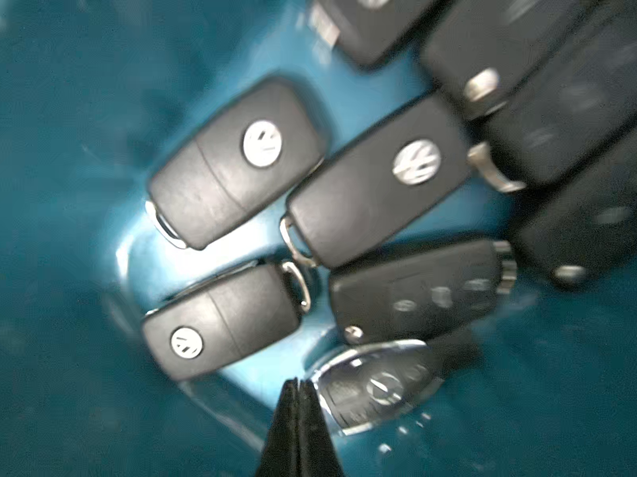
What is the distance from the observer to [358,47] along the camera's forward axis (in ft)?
0.247

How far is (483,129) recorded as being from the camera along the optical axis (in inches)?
3.23

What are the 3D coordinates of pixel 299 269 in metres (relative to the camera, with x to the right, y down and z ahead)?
(-0.008, 0.011, 0.101)

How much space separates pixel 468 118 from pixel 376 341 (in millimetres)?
74

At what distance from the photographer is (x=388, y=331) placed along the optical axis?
96 millimetres

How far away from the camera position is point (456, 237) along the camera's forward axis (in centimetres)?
9.5

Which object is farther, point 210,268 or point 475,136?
point 210,268

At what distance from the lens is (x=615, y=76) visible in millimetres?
77

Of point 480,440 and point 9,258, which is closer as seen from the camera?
point 9,258

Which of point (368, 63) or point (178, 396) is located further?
point (178, 396)

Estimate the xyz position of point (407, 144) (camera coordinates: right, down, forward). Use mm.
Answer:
(26, -26, 81)

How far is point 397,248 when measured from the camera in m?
0.096

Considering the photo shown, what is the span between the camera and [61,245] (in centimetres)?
7.3

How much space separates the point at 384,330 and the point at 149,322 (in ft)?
0.271

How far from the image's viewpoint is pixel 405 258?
3.56 inches

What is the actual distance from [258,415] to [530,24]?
153 millimetres

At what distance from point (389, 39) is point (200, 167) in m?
0.063

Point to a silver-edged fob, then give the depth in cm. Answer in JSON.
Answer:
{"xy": [374, 388], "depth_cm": 10.3}
